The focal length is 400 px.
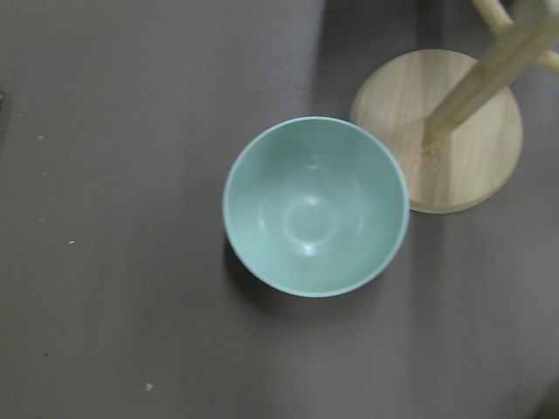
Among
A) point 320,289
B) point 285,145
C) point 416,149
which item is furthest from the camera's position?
point 416,149

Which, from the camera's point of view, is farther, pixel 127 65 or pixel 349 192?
pixel 127 65

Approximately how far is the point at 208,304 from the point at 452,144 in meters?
0.249

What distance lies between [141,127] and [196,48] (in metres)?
0.091

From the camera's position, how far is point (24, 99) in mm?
371

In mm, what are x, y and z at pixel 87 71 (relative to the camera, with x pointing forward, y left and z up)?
(376, 180, 128)

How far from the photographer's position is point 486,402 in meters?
0.320

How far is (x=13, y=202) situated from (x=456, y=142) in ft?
1.277

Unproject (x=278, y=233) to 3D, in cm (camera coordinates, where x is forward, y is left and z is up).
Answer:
(33.3, 0.2, -2.1)

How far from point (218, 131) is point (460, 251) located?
235 millimetres

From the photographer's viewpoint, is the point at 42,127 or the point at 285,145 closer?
the point at 285,145

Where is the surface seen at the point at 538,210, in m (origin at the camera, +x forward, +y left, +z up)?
(0.349, -0.223, -0.002)

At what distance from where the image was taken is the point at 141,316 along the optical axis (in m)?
0.335

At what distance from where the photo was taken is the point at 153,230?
1.142 ft

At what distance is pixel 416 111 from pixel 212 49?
0.640 feet

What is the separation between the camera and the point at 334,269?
0.315m

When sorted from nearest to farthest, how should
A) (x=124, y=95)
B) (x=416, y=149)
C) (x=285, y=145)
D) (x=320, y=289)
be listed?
1. (x=320, y=289)
2. (x=285, y=145)
3. (x=416, y=149)
4. (x=124, y=95)

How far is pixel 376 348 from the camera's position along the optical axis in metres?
0.328

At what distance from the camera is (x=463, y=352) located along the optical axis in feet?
1.075

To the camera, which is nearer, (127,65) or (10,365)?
(10,365)

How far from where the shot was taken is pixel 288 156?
1.077 feet

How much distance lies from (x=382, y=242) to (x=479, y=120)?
0.149 m

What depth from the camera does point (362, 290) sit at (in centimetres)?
33.7
